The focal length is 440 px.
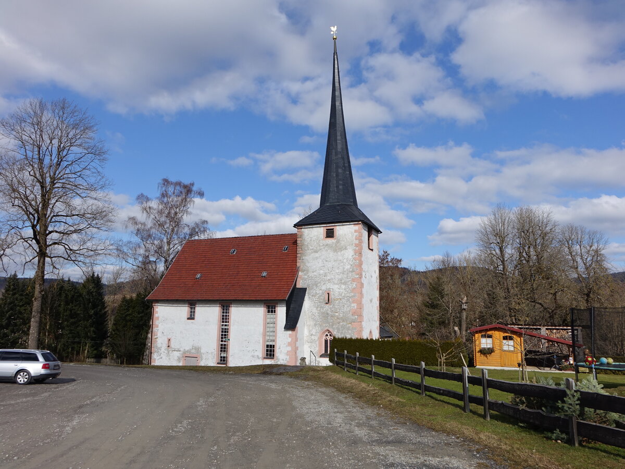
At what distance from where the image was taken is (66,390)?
50.3 feet

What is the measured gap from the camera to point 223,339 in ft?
95.9

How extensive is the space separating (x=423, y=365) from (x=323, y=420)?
4132 mm

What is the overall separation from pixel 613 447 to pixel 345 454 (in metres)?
4.43

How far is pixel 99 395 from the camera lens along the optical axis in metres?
14.0

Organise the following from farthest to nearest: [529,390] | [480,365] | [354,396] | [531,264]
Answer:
[531,264]
[480,365]
[354,396]
[529,390]

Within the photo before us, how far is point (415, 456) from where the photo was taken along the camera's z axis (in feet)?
23.6

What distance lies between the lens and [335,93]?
32531 mm

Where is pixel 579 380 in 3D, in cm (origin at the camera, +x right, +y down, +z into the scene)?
(1149, 629, 1889)

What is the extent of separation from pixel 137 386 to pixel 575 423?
1463 centimetres

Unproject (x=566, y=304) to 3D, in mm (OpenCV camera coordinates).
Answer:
(21213, 5852, 36656)

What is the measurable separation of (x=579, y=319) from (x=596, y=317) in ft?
1.93

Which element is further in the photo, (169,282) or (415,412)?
(169,282)

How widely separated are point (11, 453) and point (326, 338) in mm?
21806

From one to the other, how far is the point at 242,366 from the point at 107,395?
47.8ft

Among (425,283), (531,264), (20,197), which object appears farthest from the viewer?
(425,283)

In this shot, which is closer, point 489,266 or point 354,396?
point 354,396

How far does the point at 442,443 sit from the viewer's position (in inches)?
315

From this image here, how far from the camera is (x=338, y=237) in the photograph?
1124 inches

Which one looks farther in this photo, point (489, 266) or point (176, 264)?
point (489, 266)

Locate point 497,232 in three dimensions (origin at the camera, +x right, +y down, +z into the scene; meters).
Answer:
(18.11, -0.23, 43.03)

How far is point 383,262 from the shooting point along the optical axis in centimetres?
5047

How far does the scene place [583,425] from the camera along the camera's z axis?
7297 millimetres
